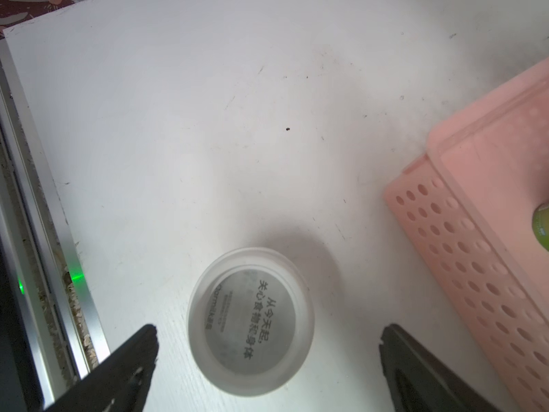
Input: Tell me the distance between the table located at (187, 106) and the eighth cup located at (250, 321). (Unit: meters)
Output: Roughly 0.199m
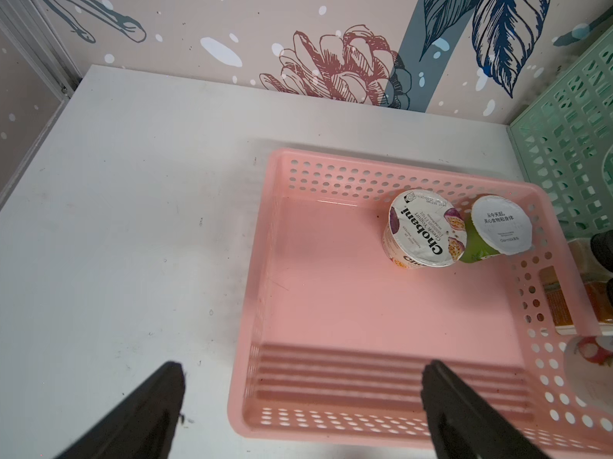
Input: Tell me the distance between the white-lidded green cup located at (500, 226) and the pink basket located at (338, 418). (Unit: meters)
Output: Roughly 0.263m
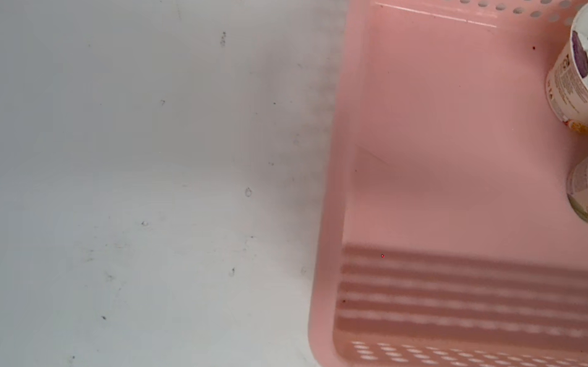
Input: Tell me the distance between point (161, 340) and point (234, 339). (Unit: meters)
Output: Roughly 0.041m
